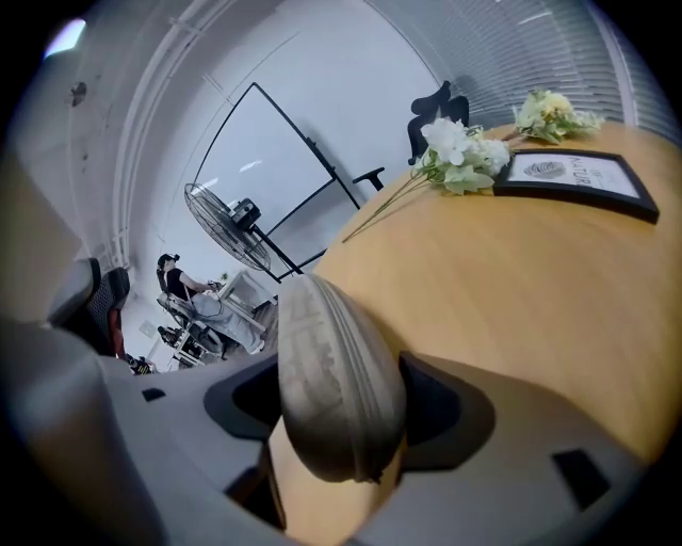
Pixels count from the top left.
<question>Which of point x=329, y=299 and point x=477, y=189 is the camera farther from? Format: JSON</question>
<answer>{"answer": "point x=477, y=189"}</answer>
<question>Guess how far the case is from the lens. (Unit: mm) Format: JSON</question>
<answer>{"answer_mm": 60}</answer>
